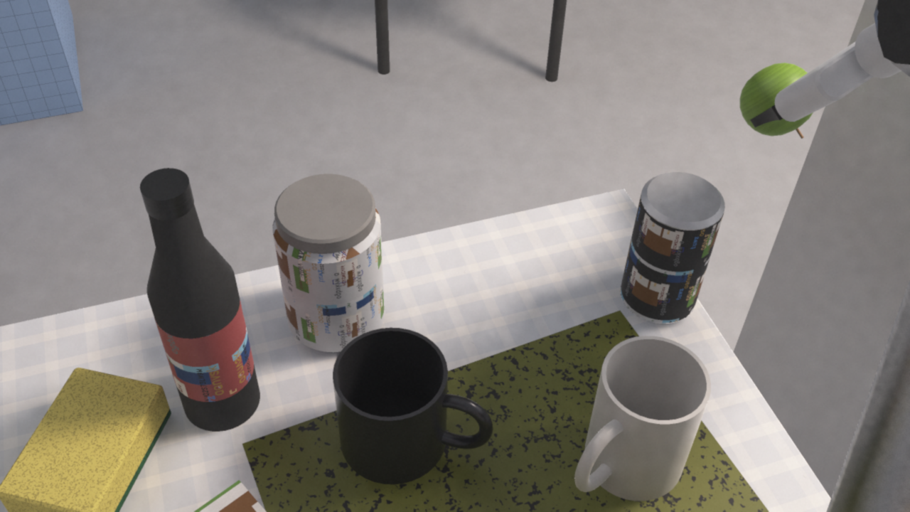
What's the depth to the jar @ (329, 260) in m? 0.72
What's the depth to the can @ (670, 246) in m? 0.76
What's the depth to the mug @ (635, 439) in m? 0.66
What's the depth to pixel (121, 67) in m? 2.17
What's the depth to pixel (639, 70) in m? 2.20
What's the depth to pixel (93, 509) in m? 0.66
